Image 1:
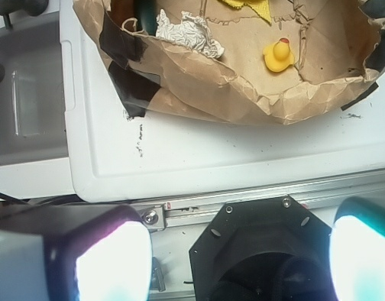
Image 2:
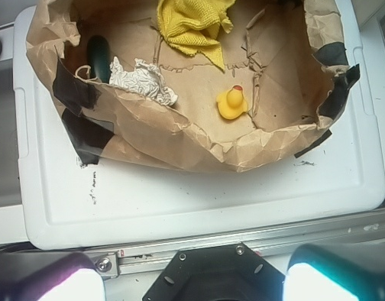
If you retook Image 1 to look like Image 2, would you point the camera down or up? up
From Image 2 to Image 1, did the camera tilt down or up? down
